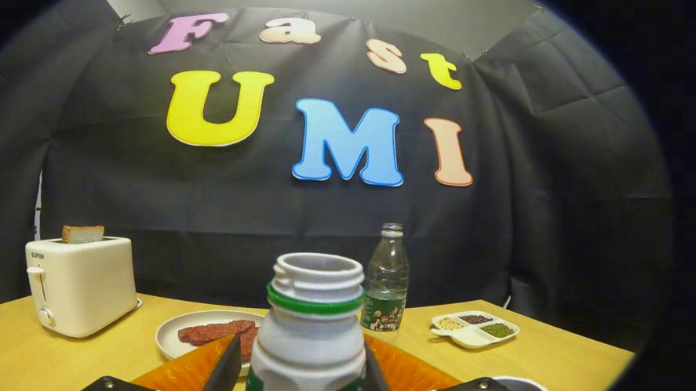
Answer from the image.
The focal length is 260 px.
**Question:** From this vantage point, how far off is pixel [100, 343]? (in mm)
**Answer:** 153 millimeters

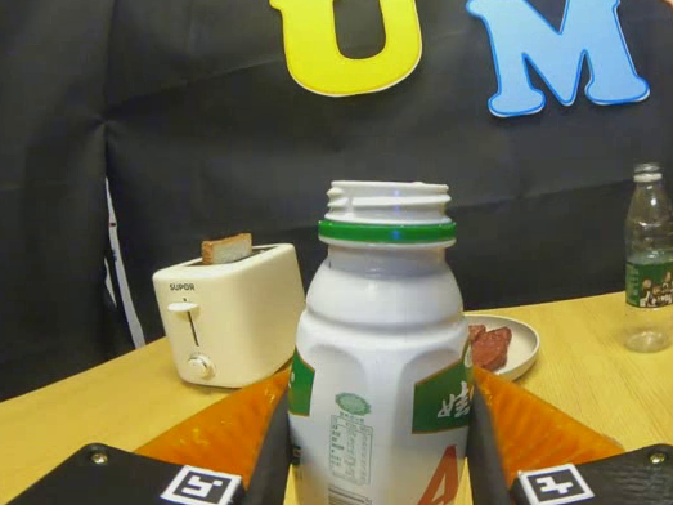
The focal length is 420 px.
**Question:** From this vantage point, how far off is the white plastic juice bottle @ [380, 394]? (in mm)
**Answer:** 99 millimeters

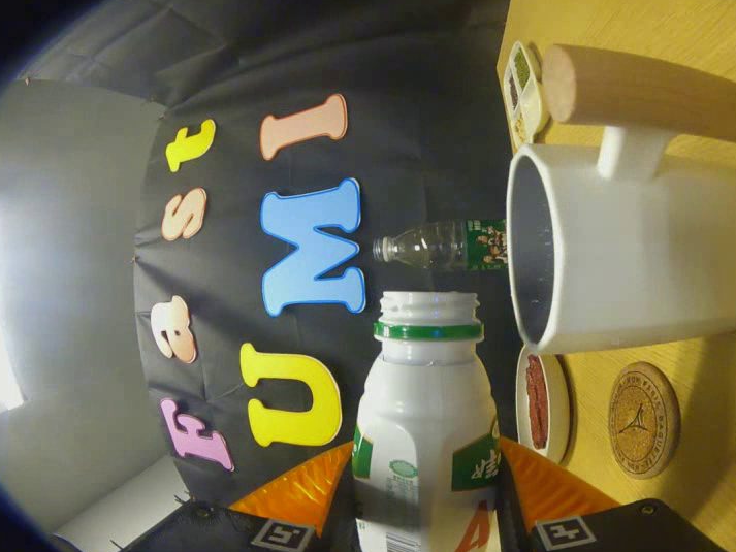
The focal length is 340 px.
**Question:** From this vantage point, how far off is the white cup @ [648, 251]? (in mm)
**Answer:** 60 millimeters

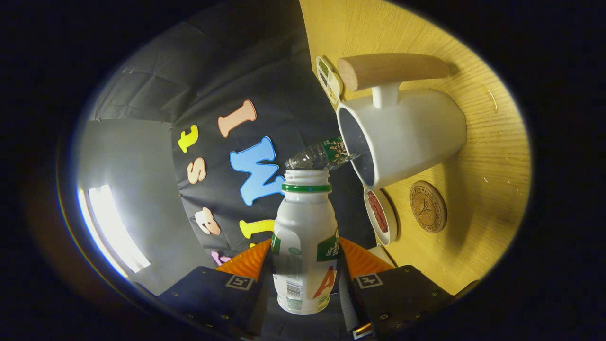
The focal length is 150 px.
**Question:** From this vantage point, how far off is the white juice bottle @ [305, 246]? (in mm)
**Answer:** 94 millimeters

